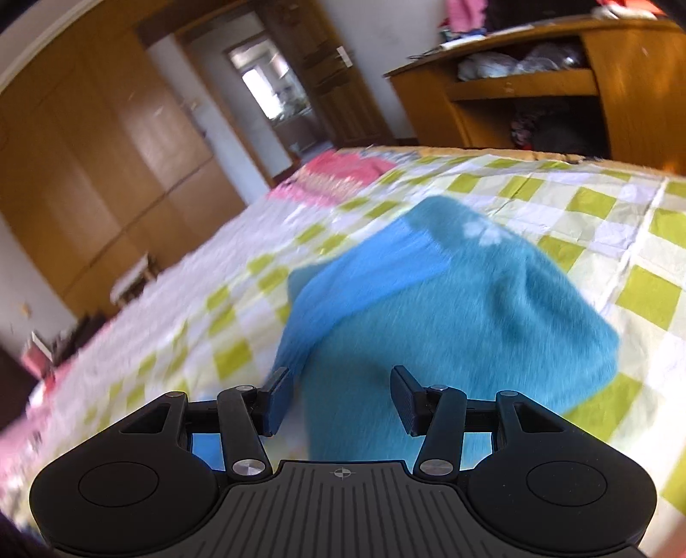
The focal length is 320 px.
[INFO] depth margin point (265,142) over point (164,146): 1.81 m
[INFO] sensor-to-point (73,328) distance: 1.35 m
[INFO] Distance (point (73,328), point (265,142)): 3.14 m
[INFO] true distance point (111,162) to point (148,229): 0.58 m
